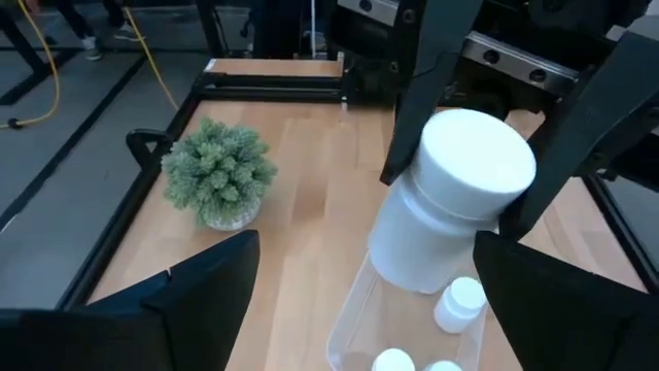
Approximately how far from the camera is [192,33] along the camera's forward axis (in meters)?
2.857

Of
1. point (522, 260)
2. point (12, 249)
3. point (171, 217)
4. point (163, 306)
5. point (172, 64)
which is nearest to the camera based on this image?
point (163, 306)

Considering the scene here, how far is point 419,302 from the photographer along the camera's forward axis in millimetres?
407

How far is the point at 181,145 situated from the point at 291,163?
198mm

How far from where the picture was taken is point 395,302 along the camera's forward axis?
1.338 ft

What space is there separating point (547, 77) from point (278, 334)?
36.2 cm

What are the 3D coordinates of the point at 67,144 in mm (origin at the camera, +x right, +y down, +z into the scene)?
(-1544, -256, 1921)

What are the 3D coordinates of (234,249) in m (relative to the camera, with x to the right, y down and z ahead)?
(-0.027, 0.017, 0.091)

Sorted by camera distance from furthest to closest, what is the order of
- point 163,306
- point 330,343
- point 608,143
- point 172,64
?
point 172,64, point 330,343, point 608,143, point 163,306

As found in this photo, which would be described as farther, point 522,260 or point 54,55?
point 54,55

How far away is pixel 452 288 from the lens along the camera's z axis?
13.71 inches

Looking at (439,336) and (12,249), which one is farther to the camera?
(12,249)

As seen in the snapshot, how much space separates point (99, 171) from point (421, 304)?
6.385 ft

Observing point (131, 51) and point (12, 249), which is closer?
point (12, 249)

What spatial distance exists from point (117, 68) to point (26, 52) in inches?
23.24

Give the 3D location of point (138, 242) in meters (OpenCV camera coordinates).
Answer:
(-0.277, 0.077, 0.473)

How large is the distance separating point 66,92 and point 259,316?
2.714 meters

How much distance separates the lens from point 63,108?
2162 millimetres

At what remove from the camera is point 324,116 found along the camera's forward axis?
657 mm

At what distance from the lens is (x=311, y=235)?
1.561 ft

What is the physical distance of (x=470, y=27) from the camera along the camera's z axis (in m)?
0.119

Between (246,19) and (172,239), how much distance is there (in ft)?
9.779

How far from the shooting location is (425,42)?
0.118 meters
